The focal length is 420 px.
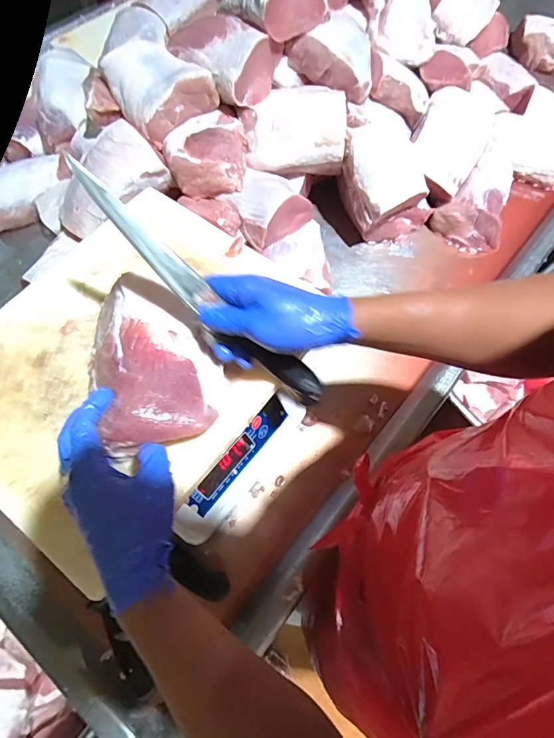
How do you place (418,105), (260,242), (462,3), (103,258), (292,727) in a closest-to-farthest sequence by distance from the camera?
(292,727) < (103,258) < (260,242) < (418,105) < (462,3)

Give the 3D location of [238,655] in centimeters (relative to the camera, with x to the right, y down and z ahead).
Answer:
(-2.8, 20.9, 30.8)

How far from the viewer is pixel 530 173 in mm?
813

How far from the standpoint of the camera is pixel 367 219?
69.2cm

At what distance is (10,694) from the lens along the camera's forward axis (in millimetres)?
803

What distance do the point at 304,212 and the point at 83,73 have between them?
48.7 centimetres

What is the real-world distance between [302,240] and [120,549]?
53.4 centimetres

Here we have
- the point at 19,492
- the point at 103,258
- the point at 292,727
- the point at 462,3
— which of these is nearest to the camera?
the point at 292,727

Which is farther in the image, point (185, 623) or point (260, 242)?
point (260, 242)

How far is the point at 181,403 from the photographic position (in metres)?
0.387

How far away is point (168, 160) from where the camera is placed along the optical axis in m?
0.635

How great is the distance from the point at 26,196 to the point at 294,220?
47.2 centimetres

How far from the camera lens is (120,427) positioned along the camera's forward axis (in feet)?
1.198

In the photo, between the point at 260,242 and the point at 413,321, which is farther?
the point at 260,242

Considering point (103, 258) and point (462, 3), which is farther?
point (462, 3)

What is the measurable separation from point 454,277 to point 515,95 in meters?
0.451

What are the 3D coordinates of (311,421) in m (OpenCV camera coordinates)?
(0.051, 0.076, 0.618)

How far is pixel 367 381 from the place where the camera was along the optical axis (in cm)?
63.6

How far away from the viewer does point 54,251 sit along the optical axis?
662mm

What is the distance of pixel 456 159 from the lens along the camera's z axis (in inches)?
29.86

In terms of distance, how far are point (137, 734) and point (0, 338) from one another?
0.452 m

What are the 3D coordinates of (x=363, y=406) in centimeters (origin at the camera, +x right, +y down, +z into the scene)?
(12.9, 5.6, 63.5)

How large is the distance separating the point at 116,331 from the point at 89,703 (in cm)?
40.7
